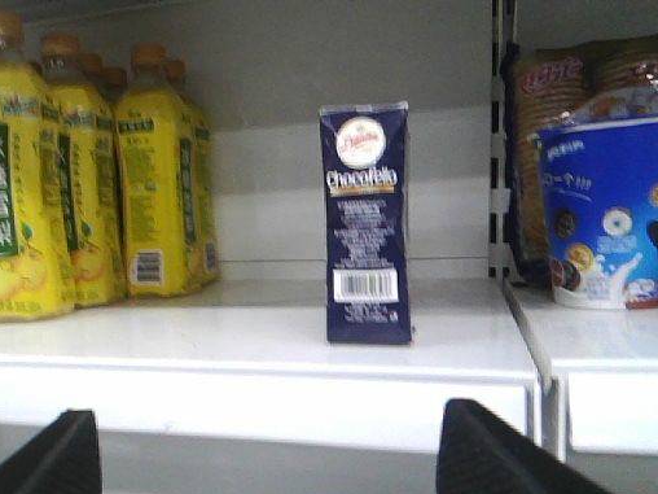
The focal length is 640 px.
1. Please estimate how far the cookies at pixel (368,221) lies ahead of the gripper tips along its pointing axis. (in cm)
19.8 cm
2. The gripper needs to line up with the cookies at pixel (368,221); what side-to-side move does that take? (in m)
Right 0.051 m
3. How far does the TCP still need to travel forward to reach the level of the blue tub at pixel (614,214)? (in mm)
245 mm
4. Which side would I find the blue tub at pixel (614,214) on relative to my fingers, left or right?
Right
